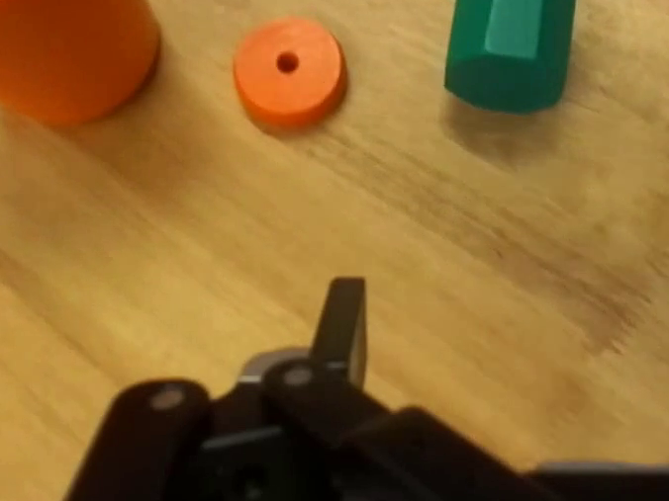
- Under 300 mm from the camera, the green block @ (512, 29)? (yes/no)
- yes
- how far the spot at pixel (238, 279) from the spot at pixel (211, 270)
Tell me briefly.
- Around 9 mm.
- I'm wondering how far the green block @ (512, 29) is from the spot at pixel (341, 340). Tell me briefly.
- Just about 121 mm.
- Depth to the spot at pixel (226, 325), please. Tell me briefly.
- 235 mm.
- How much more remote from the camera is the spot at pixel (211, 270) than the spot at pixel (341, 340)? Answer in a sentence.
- It's 110 mm deeper.
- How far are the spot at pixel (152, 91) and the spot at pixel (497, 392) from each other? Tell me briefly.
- Somewhere around 152 mm.
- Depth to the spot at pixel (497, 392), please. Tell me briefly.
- About 220 mm.
